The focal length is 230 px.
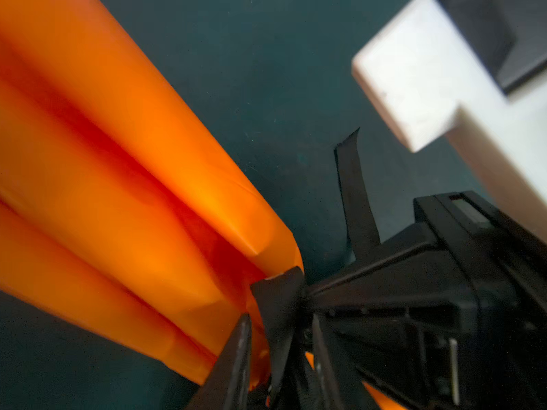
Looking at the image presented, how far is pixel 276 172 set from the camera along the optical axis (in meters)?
0.199

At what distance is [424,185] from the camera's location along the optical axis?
0.233 metres

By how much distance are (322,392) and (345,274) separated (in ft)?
0.142

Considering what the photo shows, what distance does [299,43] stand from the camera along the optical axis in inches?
9.46

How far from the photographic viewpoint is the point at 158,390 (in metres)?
0.147

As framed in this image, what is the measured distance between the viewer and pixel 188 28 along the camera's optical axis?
0.213 metres

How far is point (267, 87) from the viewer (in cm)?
21.8

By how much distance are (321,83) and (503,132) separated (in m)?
0.205

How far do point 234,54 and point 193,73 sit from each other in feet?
0.148

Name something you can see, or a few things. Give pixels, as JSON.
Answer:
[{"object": "black ribbon", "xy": [278, 295]}]

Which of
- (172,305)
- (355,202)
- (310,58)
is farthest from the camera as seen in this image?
(310,58)

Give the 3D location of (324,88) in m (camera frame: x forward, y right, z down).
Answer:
(0.233, 0.054, -0.113)

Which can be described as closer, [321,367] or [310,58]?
[321,367]

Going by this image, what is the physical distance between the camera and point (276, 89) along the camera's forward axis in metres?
0.219

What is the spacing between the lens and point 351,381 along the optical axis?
62 mm

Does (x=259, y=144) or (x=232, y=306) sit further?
(x=259, y=144)

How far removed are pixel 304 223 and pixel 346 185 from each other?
0.054 meters

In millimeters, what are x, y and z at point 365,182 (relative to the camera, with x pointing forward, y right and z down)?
(217, 89, -20)
